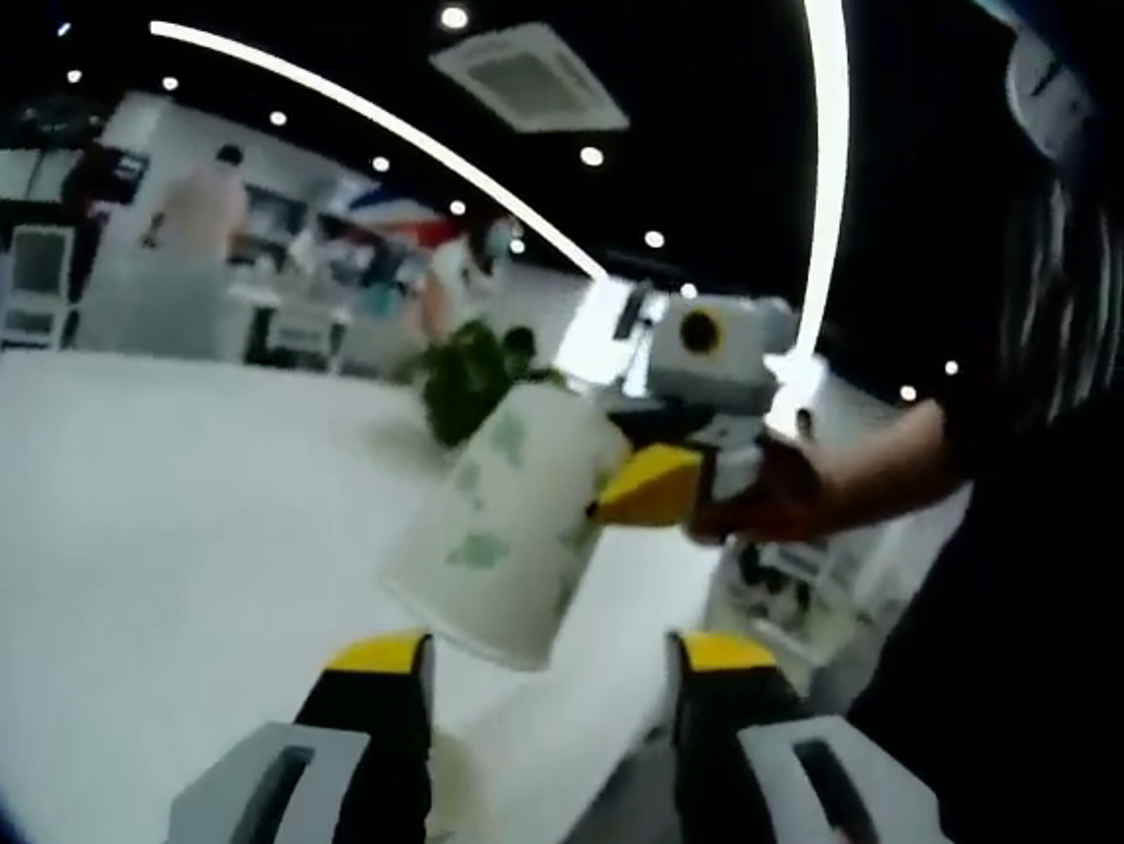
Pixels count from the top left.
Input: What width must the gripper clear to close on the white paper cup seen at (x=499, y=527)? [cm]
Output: 5.1 cm
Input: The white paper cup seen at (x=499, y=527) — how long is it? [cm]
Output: 8.3 cm
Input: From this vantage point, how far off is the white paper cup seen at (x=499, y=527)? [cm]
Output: 11.6 cm
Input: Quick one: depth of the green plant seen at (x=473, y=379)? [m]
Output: 0.753 m
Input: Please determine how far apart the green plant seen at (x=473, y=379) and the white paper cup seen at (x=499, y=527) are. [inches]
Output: 26.3 in
